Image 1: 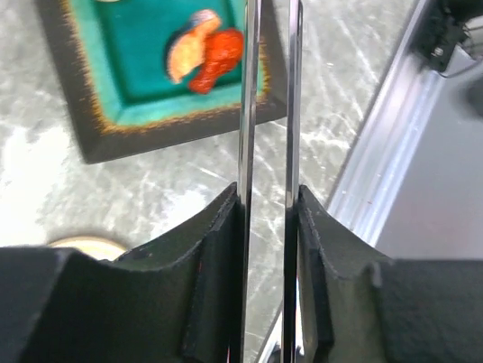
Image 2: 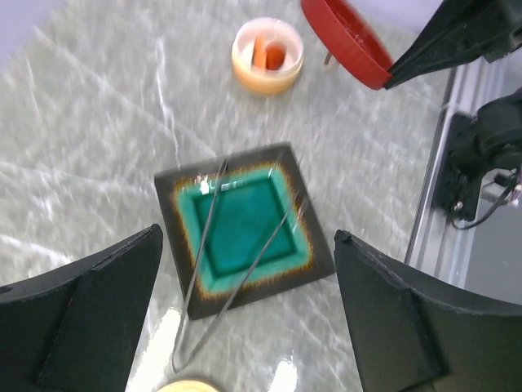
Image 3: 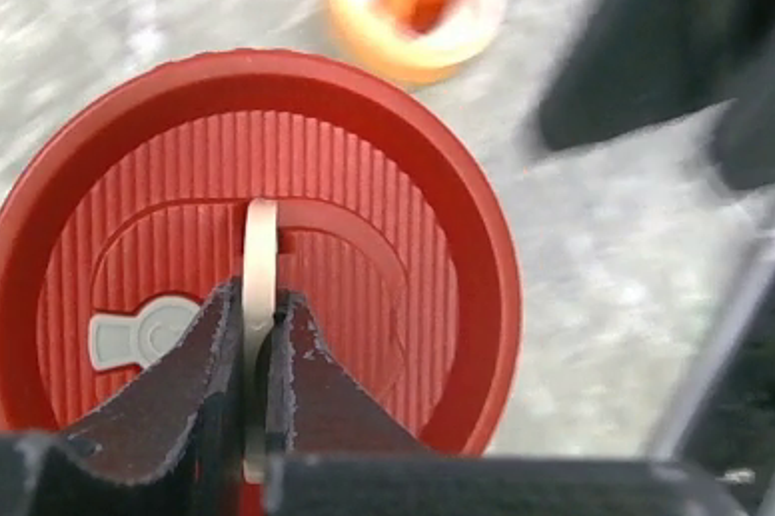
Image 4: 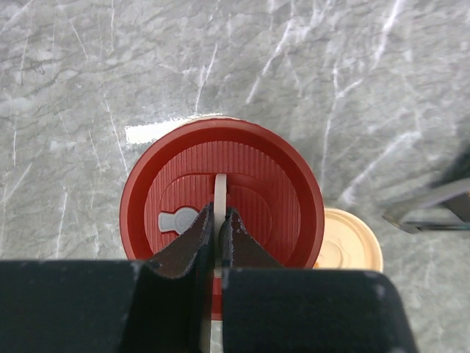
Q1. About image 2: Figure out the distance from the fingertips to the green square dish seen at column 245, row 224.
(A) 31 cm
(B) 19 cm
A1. (A)

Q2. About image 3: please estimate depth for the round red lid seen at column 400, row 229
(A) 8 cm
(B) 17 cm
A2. (B)

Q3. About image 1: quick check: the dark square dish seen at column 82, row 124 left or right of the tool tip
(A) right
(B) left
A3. (B)

